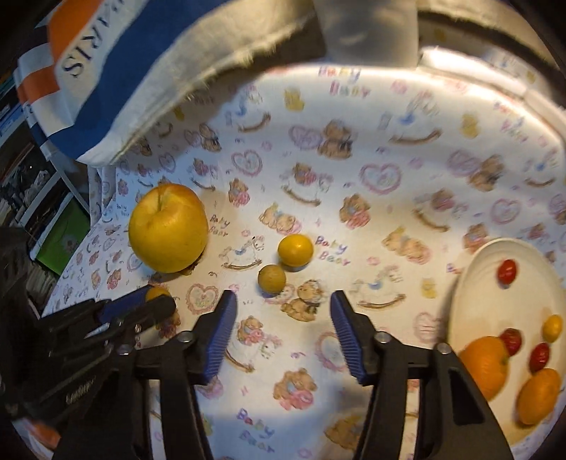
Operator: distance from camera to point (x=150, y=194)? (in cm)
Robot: The depth is 18.6 centimeters.
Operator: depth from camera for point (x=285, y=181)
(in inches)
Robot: About 8.3 inches from the camera.
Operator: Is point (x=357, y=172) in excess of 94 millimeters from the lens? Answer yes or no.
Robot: yes
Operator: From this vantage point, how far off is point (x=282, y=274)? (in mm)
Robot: About 172 millimeters from the camera.
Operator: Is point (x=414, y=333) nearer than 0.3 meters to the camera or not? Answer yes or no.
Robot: yes
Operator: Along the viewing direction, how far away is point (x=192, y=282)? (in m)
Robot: Roughly 0.201 meters.
